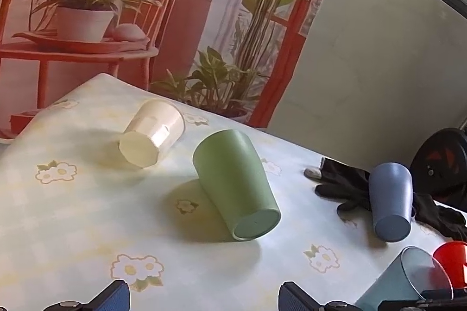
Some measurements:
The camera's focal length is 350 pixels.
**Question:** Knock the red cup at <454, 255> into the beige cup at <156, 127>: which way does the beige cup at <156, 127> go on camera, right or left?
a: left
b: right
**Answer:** a: left

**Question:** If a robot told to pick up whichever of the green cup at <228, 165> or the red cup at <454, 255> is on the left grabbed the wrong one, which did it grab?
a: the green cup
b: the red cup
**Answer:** b: the red cup

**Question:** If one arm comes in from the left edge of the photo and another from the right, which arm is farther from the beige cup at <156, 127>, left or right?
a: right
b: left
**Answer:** a: right

